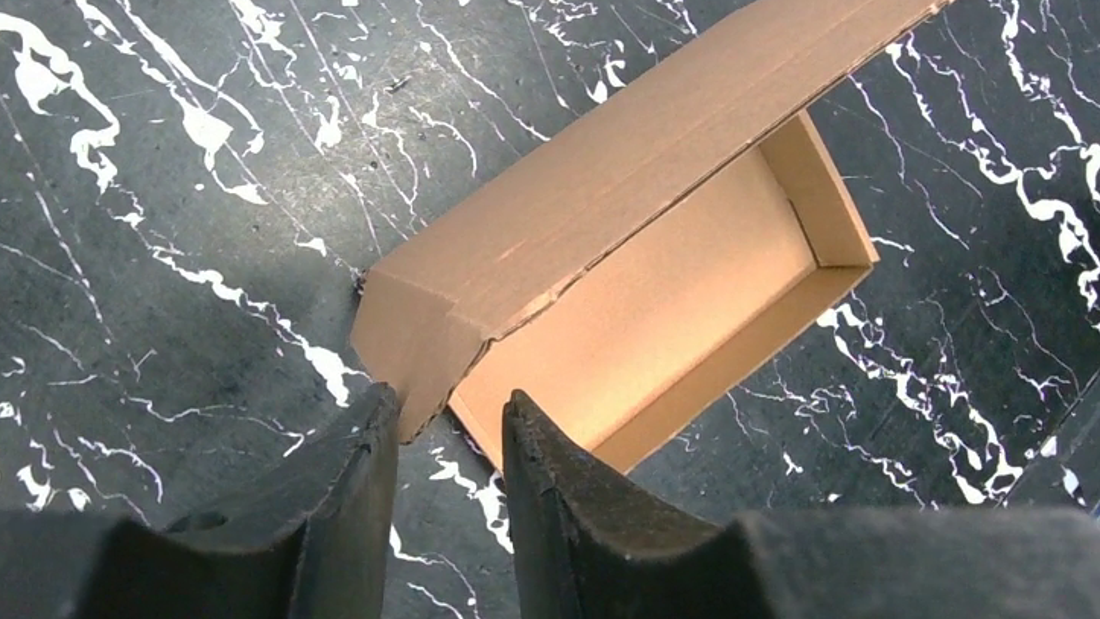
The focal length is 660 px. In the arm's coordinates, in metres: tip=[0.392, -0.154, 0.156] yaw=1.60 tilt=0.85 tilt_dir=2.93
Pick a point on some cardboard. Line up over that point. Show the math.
Cardboard: pixel (629, 269)
Where the gripper would land: (367, 344)
Error right in the picture: about 0.120 m
Error up in the picture: about 0.034 m
Picture right, in the arm's axes = (cos(yaw), sin(yaw)) = (cos(1.60), sin(1.60)) = (-0.029, 1.000)
Picture up, in the arm's axes = (-sin(yaw), cos(yaw)) = (-1.000, -0.029)
Move = error right * picture right + error up * picture up = 0.120 * (-0.029, 1.000) + 0.034 * (-1.000, -0.029) = (-0.037, 0.119) m
Target = tip + move = (0.392, -0.154) + (-0.037, 0.119) = (0.355, -0.035) m
Distance to move = sqrt((-0.037)^2 + 0.119^2) = 0.125 m
Lined up to begin with (within 0.02 m)? 0.125 >= 0.02, so no
